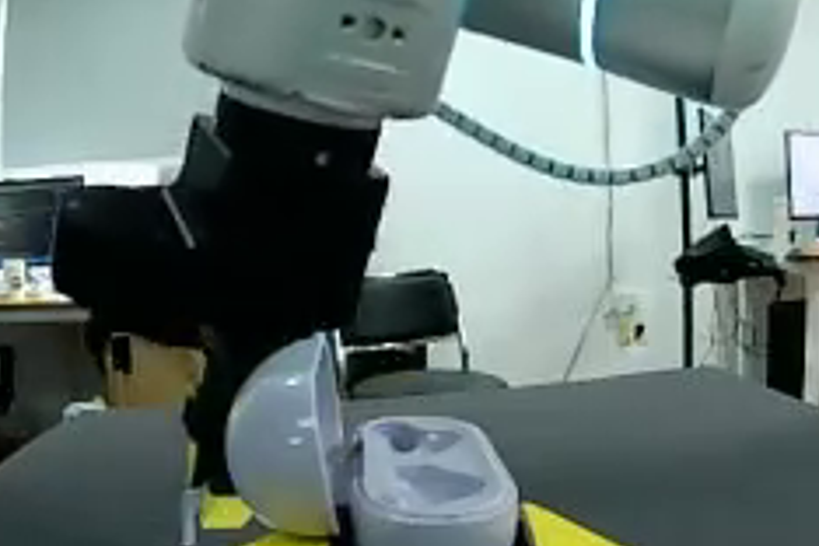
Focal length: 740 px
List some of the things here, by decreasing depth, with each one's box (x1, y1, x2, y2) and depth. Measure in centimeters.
1. black office chair: [343, 270, 504, 399]; 170.1 cm
2. cardboard box: [105, 332, 203, 410]; 155.0 cm

